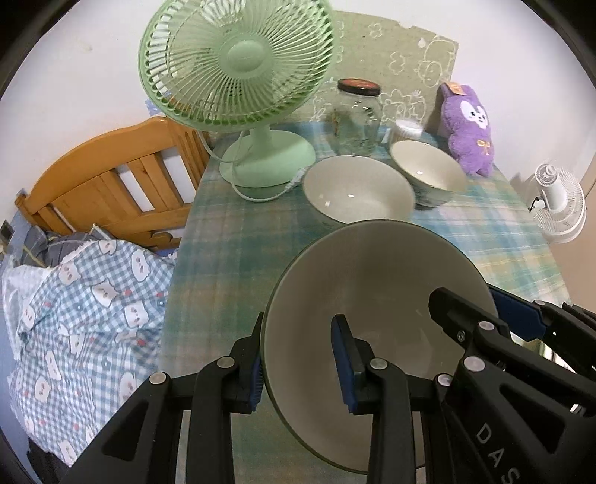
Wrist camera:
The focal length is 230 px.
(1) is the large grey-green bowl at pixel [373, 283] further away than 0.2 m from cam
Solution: No
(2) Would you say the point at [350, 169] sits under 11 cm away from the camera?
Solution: No
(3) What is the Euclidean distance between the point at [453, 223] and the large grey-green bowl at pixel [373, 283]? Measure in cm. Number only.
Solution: 26.7
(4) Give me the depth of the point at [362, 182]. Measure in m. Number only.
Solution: 0.274
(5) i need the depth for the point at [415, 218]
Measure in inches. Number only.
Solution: 11.9
